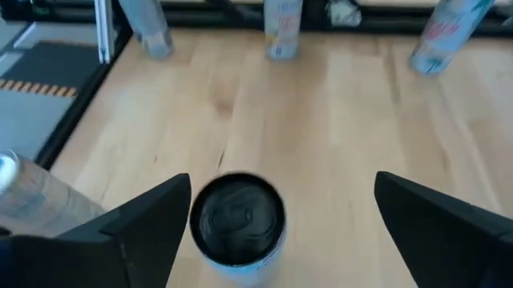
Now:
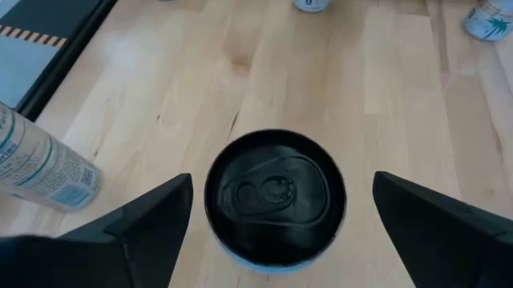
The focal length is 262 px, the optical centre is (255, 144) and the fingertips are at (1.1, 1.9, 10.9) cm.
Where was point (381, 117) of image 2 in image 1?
[345, 146]
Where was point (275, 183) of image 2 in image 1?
[238, 209]
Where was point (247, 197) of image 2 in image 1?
[219, 219]
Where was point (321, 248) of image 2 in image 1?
[268, 250]
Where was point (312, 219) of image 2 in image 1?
[263, 233]
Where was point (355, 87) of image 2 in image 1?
[322, 122]
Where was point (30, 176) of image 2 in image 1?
[51, 220]
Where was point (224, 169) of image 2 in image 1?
[203, 202]
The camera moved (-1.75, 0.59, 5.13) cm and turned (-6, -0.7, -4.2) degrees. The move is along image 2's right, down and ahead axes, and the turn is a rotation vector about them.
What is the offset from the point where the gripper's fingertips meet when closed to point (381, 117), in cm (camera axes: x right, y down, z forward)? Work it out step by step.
Match in image 1: (345, 146)
Lens distortion: small
Corrected for the turn = (345, 146) rotated by (6, 0.7, 4.2) degrees = (350, 125)
Disparity in x = 350 - 381 = -31 px
Pixels from centre = 350 - 255 = 95 px
Depth = (focal length × move right - pixels from centre × move ahead) / disparity = (262 × (-1.75) - 95 × 5.13) / (-31) = (-458.5 - 487.35) / (-31) = -945.85 / (-31) = 30.5 cm
Right of the camera = (x - centre x) × depth / focal length = (381 - 255) × 30.5 / 262 = 14.7 cm
Down from the camera = (y - centre y) × depth / focal length = (117 - 144) × 30.5 / 262 = -3.1 cm
Offset = (right, down, depth) - fingertips = (14.7, -3.1, 30.5) - (1.1, 1.9, 10.9) = (13.6, -5.0, 19.6) cm
Would closing now pinch that exact spot? no
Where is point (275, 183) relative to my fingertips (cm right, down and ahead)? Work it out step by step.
Match in image 1: (238, 209)
Lens distortion: small
Corrected for the turn = (238, 209) rotated by (6, 0.7, 4.2) degrees = (238, 179)
Disparity in x = 238 - 275 = -37 px
Pixels from centre = 238 - 255 = -17 px
Depth = (focal length × move right - pixels from centre × move ahead) / disparity = (262 × (-1.75) - (-17) × 5.13) / (-37) = (-458.5 - (-87.21)) / (-37) = -371.29 / (-37) = 10.0 cm
Right of the camera = (x - centre x) × depth / focal length = (275 - 255) × 10.0 / 262 = 0.8 cm
Down from the camera = (y - centre y) × depth / focal length = (183 - 144) × 10.0 / 262 = 1.5 cm
Offset = (right, down, depth) - fingertips = (0.8, 1.5, 10.0) - (1.1, 1.9, 10.9) = (-0.3, -0.4, -0.9) cm
Would closing now pinch that exact spot? yes
